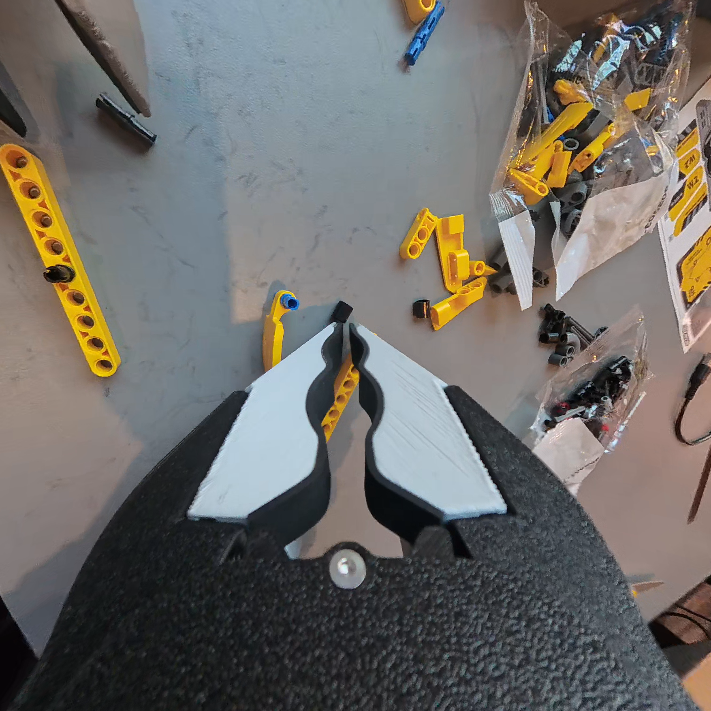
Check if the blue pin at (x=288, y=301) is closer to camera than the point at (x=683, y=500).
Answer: yes
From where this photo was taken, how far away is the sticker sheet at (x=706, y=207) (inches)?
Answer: 9.8 in
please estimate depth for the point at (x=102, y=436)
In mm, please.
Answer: 127 mm
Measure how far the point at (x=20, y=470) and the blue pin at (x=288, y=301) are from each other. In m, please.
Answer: 0.117 m
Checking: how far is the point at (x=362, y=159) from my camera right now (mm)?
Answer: 141 mm
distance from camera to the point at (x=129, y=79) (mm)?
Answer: 84 mm
